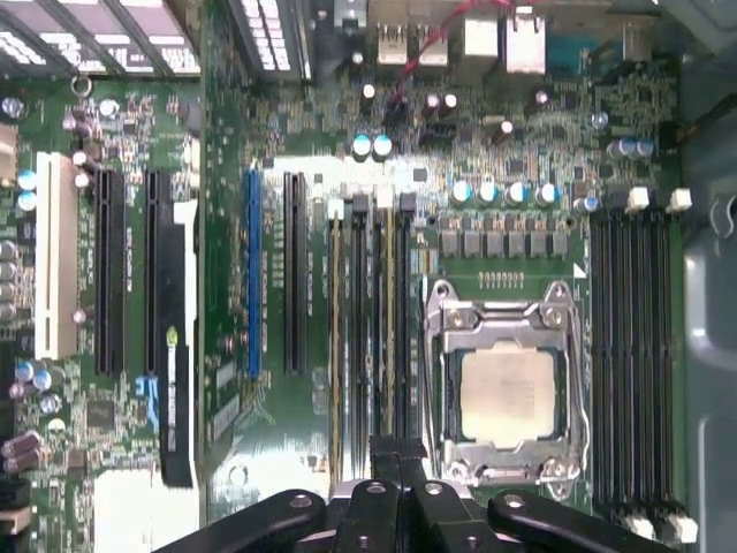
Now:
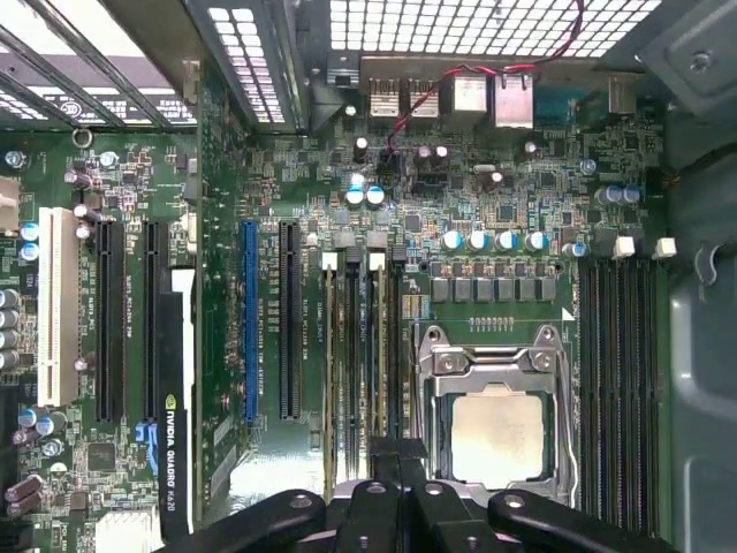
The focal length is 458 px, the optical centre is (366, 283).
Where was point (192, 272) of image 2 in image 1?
[195, 203]
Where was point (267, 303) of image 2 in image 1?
[272, 257]
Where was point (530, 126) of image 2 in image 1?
[542, 71]
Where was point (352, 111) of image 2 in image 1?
[359, 58]
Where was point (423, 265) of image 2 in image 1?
[431, 219]
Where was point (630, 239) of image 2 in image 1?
[644, 189]
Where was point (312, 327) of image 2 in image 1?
[317, 282]
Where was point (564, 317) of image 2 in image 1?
[576, 273]
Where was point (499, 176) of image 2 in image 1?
[509, 126]
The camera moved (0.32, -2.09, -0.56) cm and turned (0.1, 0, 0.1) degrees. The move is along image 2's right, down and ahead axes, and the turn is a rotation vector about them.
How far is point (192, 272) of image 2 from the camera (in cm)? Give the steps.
Same point in image 1: (195, 203)
Lens distortion: small
With the camera's turn undone = (195, 203) rotated by (-0.1, 0, -0.1) degrees = (195, 204)
Parallax in y = 204 − 272 = -68 px
Pixels from centre = 204 − 283 = -79 px
Depth = (focal length × move down − pixels from centre × move ahead) ÷ parallax = (458 × (-2.09) − (-79) × (-0.56)) ÷ (-68) = (-957.22 − 44.24) ÷ (-68) = -1001.46 ÷ (-68) = 14.7 cm
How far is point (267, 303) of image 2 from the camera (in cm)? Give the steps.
Same point in image 1: (272, 257)
Lens distortion: small
With the camera's turn undone = (272, 257) rotated by (-0.1, 0, -0.1) degrees = (272, 258)
Parallax in y = 258 − 303 = -45 px
Pixels from centre = 258 − 283 = -25 px
Depth = (focal length × move down − pixels from centre × move ahead) ÷ parallax = (458 × (-2.09) − (-25) × (-0.56)) ÷ (-45) = (-957.22 − 14) ÷ (-45) = -971.22 ÷ (-45) = 21.6 cm
